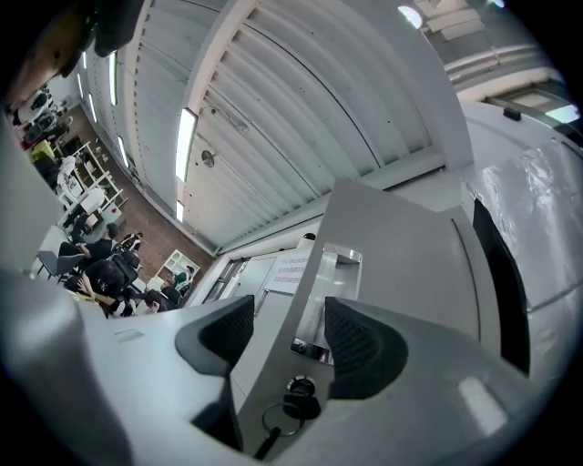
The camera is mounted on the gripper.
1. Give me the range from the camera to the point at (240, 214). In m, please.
2.490 m
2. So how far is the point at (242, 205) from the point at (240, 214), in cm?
30.0 cm
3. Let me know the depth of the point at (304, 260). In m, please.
0.429 m
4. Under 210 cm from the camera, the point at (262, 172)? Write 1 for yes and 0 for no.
1
